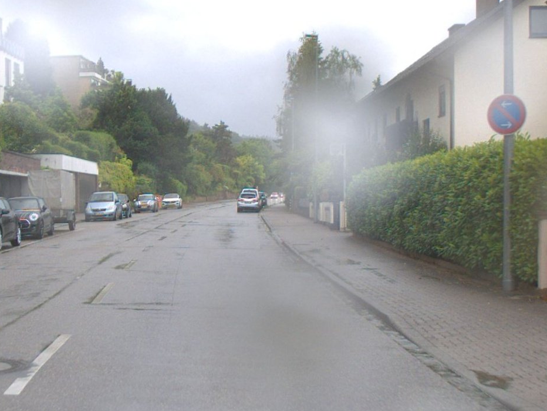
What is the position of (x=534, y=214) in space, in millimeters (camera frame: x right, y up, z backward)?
(3772, -127, -14169)

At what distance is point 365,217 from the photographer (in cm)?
2876

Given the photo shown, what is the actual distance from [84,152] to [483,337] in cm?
6116

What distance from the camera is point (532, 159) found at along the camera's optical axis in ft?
46.8

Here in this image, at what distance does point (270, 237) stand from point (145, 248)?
6480mm

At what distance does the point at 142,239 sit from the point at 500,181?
51.2ft

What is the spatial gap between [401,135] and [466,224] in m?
29.7

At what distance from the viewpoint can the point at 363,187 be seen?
28.4 meters

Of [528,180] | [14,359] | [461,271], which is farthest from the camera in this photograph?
[461,271]

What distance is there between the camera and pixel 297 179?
229ft

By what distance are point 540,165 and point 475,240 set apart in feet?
9.04

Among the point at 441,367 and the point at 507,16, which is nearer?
the point at 441,367

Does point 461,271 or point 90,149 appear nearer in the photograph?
point 461,271

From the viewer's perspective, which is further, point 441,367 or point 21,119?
point 21,119

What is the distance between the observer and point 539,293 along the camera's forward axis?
13554mm

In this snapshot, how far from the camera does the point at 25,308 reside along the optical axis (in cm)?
1249

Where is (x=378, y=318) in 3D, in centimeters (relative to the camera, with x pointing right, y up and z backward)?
(128, -132, -1182)

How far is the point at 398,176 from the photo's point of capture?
23.3 m

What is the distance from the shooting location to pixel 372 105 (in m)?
59.4

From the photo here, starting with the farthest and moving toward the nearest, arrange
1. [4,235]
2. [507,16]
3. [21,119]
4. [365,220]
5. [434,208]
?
[21,119], [507,16], [365,220], [4,235], [434,208]

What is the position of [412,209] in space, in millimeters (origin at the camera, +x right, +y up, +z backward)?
(3133, -78, -21841)

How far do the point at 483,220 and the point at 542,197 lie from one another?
2.26 metres

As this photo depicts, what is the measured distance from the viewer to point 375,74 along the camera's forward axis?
2768 inches
